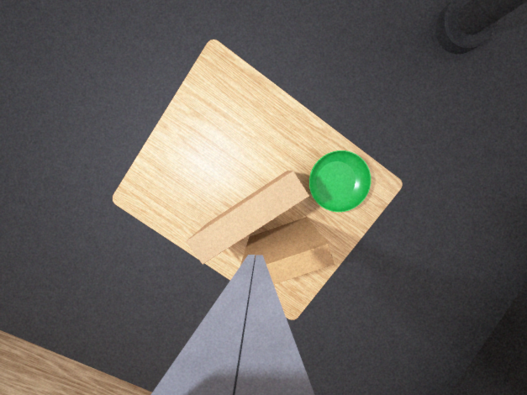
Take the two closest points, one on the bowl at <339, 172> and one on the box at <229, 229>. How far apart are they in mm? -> 16
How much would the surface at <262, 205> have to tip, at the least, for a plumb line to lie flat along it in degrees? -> 90
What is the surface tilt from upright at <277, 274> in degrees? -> 90
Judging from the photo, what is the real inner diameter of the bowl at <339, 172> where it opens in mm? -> 108
